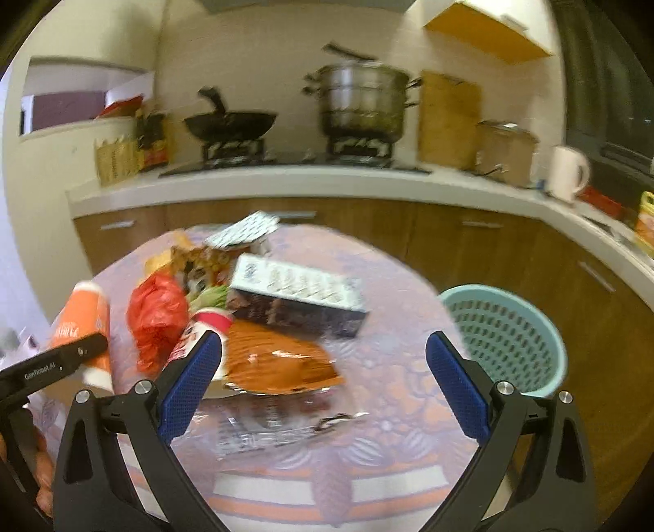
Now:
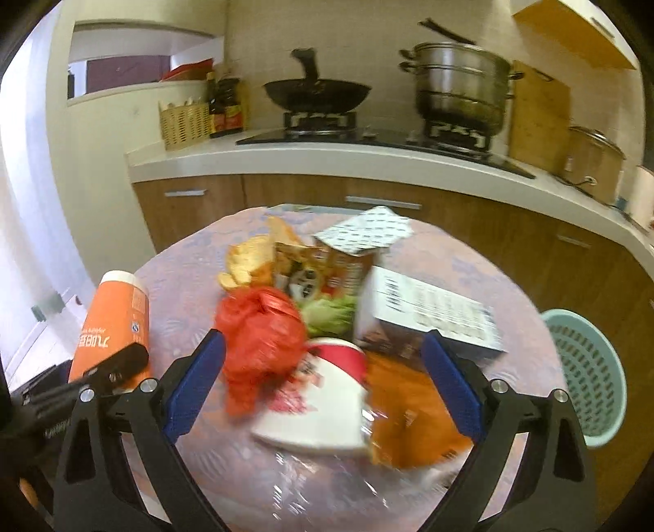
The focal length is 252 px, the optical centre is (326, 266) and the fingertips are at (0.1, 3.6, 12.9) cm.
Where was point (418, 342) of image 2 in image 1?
[274, 306]
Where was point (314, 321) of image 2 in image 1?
[202, 304]
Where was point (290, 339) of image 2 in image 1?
[174, 306]
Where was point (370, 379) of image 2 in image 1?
[231, 333]
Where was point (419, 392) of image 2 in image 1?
[268, 339]
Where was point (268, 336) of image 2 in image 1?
[158, 304]
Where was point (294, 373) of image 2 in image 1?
[182, 335]
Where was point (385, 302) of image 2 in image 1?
[241, 278]
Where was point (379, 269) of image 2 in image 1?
[243, 256]
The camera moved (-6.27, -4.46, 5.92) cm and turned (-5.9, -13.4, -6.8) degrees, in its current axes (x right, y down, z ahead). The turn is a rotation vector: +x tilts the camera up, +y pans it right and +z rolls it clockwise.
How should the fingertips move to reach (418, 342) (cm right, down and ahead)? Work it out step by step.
Match in image 1: (274, 306)
Lens distortion: too large to triangulate
Depth: about 16.9 cm
Right of the camera: about 6.7 cm
Down from the camera: about 5.5 cm
From the fingertips = (right, down, depth) - fingertips = (6.7, 5.5, 16.9) - (0.1, 3.6, 12.9) = (6.6, 1.9, 4.0) cm
If I closed now, would that point be between the fingertips? no
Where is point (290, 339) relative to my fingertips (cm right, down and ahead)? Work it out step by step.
Match in image 1: (174, 306)
Lens distortion: significant, but it mostly cancels in the depth
Without the rotation = (174, 306) rotated by (5.9, 13.4, 6.8) degrees = (245, 264)
Disparity in y = 264 - 339 = -75 px
Pixels from centre = 264 - 266 = -2 px
Depth = (focal length * move down - pixels from centre * move ahead) / disparity = (252 * (-4.46) - (-2) * 5.92) / (-75) = (-1123.92 - (-11.84)) / (-75) = -1112.08 / (-75) = 14.8 cm
Right of the camera = (x - centre x) * depth / focal length = (290 - 326) * 14.8 / 252 = -2.1 cm
Down from the camera = (y - centre y) * depth / focal length = (339 - 266) * 14.8 / 252 = 4.3 cm
From the fingertips = (right, down, depth) - fingertips = (-2.1, 4.3, 14.8) - (0.1, 3.6, 12.9) = (-2.2, 0.7, 1.9) cm
If I closed now, would that point be between the fingertips? no
